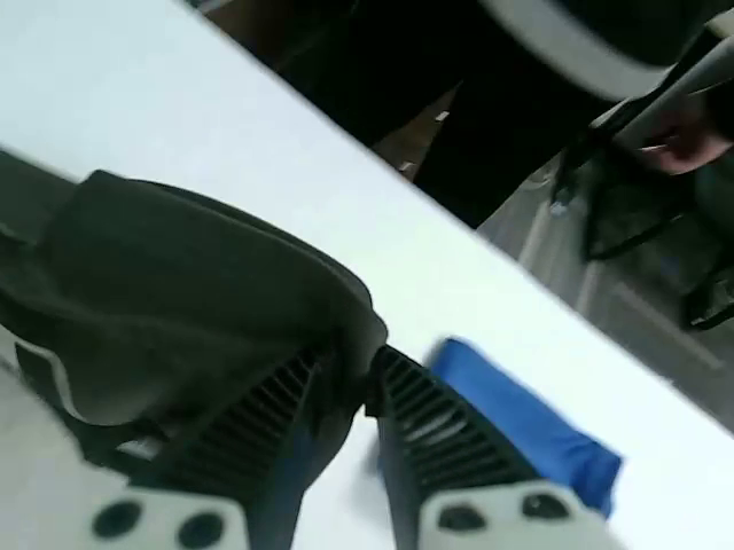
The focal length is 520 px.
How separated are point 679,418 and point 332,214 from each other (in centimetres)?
37.6

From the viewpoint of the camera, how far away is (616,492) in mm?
419

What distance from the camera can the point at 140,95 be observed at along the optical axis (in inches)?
16.55

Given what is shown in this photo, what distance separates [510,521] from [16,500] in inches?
11.65

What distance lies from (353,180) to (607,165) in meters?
1.788

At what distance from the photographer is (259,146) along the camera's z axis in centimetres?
44.4

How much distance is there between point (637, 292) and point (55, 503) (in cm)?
178.4

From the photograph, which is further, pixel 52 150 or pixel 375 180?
pixel 375 180

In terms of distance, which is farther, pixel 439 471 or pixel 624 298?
pixel 624 298

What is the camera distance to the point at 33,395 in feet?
0.960

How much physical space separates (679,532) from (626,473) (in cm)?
6.2

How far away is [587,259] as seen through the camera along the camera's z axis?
5.580ft

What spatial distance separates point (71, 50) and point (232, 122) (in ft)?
0.437

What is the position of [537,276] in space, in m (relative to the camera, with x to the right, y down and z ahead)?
(0.484, 0.004, 1.584)

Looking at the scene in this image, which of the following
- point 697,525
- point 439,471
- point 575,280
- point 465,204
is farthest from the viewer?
point 575,280

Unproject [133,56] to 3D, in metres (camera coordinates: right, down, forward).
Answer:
(-0.206, -0.184, 0.436)

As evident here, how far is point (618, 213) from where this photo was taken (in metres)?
1.880

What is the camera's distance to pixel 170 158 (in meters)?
0.404

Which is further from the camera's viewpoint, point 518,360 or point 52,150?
point 518,360

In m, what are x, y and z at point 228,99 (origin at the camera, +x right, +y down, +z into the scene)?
(-0.132, -0.155, 0.456)

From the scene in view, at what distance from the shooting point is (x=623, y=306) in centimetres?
167.1

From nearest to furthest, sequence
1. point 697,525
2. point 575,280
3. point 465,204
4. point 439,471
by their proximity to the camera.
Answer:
point 439,471 < point 697,525 < point 465,204 < point 575,280

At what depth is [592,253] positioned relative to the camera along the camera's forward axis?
168.7 centimetres
